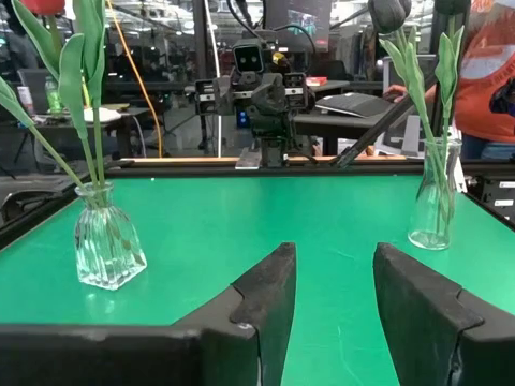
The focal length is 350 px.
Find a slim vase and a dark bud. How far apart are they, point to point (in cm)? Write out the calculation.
Slim vase: at (111, 256), depth ≈ 38.9 cm
Dark bud: at (392, 16), depth ≈ 37.9 cm
Difference across the image ≈ 41.2 cm
Depth difference = 38.9 - 37.9 = 1.0 cm
Straight-line distance = sqrt(difference across the image^2 + depth difference^2) = sqrt(41.2^2 + 1.0^2) = 41.2 cm
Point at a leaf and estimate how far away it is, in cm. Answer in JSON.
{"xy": [72, 52], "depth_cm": 26.1}
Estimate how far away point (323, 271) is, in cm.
44.4
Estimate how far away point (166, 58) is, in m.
3.327
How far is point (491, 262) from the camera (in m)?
0.459
